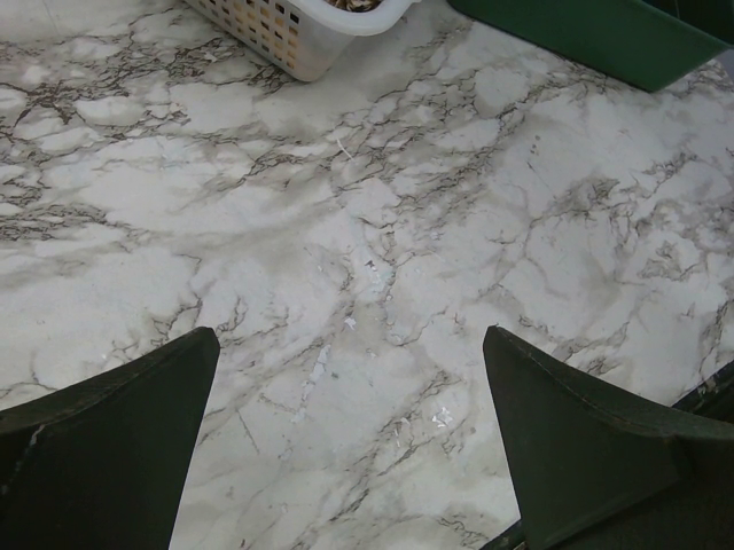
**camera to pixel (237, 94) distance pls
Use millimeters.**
333 millimeters

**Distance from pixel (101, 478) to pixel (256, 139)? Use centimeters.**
28.3 centimeters

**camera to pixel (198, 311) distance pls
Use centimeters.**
28.2 centimeters

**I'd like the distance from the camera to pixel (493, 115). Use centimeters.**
41.8 centimeters

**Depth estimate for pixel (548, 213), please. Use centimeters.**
40.8 centimeters

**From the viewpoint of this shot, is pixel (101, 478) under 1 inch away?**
no

